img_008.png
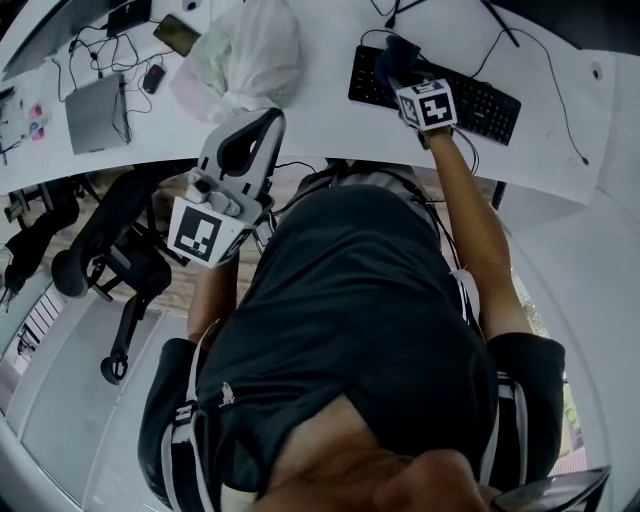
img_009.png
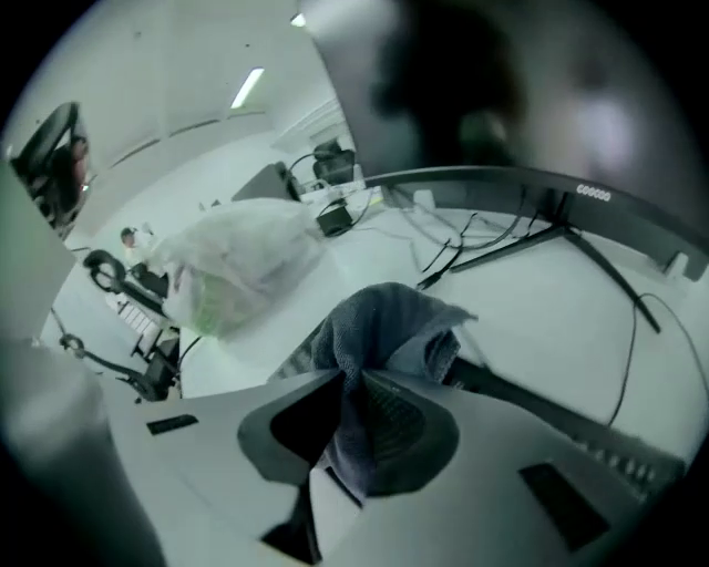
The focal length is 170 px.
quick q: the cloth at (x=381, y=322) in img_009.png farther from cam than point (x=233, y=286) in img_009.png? no
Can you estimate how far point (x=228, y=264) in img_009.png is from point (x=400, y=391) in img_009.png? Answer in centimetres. approx. 25.2 centimeters
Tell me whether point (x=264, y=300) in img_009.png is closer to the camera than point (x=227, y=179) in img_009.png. yes
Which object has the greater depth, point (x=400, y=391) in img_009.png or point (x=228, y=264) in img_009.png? point (x=228, y=264) in img_009.png
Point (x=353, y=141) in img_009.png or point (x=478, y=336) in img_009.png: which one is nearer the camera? point (x=478, y=336) in img_009.png
